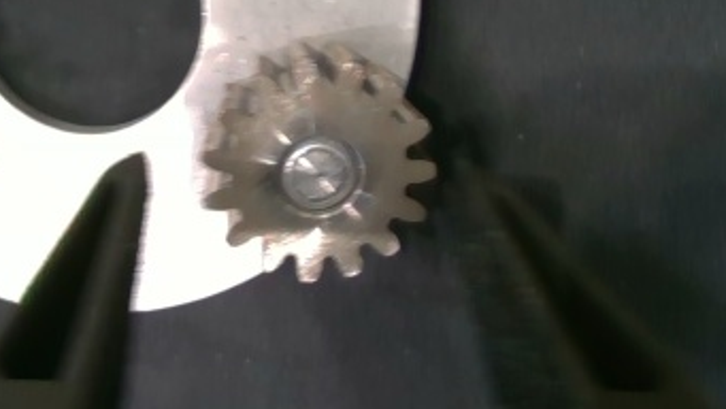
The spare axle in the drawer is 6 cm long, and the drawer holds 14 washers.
depth of pixel (537, 90)
Give it in centimetres. Return JSON.
Answer:
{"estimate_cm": 16.7}
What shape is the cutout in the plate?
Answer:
Round, like a circle
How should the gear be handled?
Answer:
Grip it gently from opposite sides so its teeth aren't damaged.
is the small ridged gear at (320, 162) further away than 8 centimeters from cam
Return JSON.
Answer:
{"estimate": true}
which one closer to camera, pixel (26, 33) or pixel (456, 126)? Return JSON.
Answer:
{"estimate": "pixel (26, 33)"}
How much more distant than pixel (543, 314) is pixel (354, 30) in centimetres? Return JSON.
Answer:
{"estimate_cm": 5.4}
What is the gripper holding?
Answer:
The gripper doesn't appear to be holding anything.
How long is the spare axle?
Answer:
6 cm
